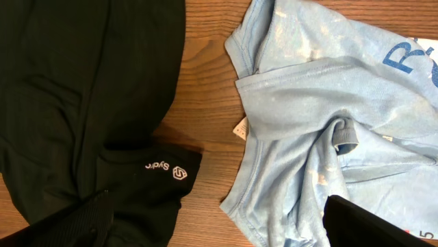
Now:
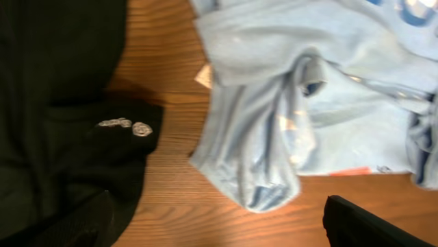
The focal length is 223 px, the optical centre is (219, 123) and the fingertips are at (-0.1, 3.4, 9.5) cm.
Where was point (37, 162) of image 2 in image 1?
[85, 196]
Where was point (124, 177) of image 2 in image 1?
[159, 217]
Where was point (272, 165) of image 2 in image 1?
[302, 218]
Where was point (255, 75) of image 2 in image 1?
[288, 131]
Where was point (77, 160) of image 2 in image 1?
[120, 198]
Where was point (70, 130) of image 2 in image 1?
[119, 170]
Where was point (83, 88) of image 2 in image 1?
[134, 133]
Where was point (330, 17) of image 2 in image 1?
[361, 83]
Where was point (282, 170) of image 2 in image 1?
[313, 225]
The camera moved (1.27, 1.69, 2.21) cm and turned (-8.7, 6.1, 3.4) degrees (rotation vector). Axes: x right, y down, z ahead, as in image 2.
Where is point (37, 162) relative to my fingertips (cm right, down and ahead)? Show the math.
Match in image 1: (85, 196)
Lens distortion: small
With the camera's turn undone = (85, 196) rotated by (8.7, -6.1, -3.4) degrees = (61, 172)
Disparity in x = 61 - 37 = 24 px
Pixels from centre = 61 - 219 = -158 px
Depth = (focal length * move right - pixels from centre * move ahead) / disparity = (223 * 1.27 - (-158) * 2.21) / 24 = (283.21 - (-349.18)) / 24 = 632.39 / 24 = 26.3 cm
Right of the camera: about -21.8 cm
Down from the camera: about 4.6 cm
Offset = (right, down, depth) - fingertips = (-21.8, 4.6, 26.3) - (-0.1, 3.4, 9.5) = (-21.7, 1.2, 16.8) cm
If I closed now, would that point be between the fingertips? no
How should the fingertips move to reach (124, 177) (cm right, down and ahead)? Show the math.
Match in image 1: (159, 217)
Lens distortion: small
With the camera's turn undone = (159, 217) rotated by (8.7, -6.1, -3.4) degrees = (141, 186)
Disparity in x = 141 - 124 = 17 px
Pixels from centre = 141 - 219 = -78 px
Depth = (focal length * move right - pixels from centre * move ahead) / disparity = (223 * 1.27 - (-78) * 2.21) / 17 = (283.21 - (-172.38)) / 17 = 455.59 / 17 = 26.8 cm
Right of the camera = (x - centre x) * depth / focal length = (124 - 219) * 26.8 / 223 = -11.4 cm
Down from the camera = (y - centre y) * depth / focal length = (177 - 123) * 26.8 / 223 = 6.5 cm
Offset = (right, down, depth) - fingertips = (-11.4, 6.5, 26.8) - (-0.1, 3.4, 9.5) = (-11.3, 3.1, 17.3) cm
If I closed now, would that point be between the fingertips? no
